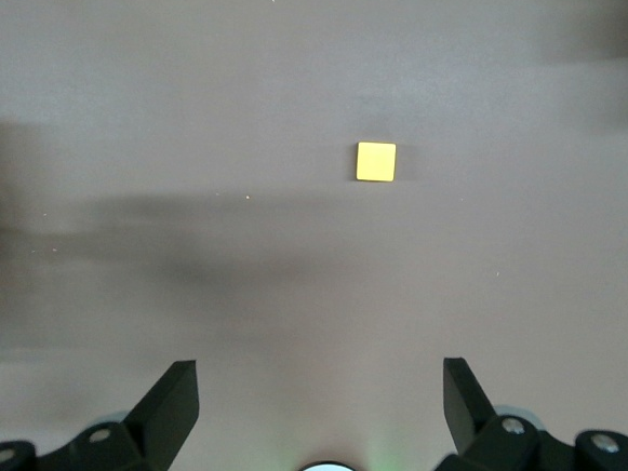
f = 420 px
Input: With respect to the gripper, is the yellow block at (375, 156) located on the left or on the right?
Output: right
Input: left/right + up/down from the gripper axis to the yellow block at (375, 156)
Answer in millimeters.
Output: 51 to the right / 91 up
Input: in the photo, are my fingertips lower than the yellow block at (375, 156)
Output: yes
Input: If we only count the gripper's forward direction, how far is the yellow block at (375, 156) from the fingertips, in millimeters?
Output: 406
